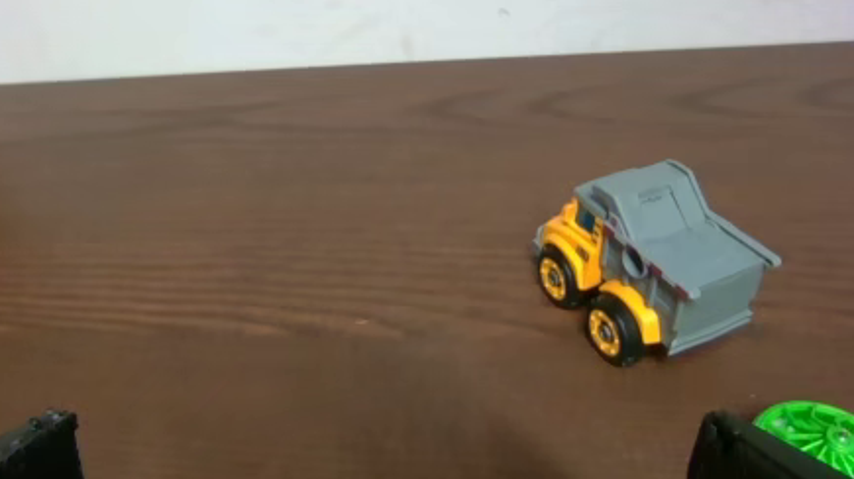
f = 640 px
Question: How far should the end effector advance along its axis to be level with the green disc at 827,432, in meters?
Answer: Around 0.105 m forward.

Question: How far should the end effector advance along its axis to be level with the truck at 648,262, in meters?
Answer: Around 0.161 m forward.

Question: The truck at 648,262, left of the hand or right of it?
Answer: Right for the truck at 648,262.

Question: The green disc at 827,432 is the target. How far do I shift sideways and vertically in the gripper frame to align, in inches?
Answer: It's 6.6 in right and 4.0 in down.

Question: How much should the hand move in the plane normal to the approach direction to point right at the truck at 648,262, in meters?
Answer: The gripper should go 0.115 m right and 0.060 m down.

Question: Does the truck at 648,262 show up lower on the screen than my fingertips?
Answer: No.

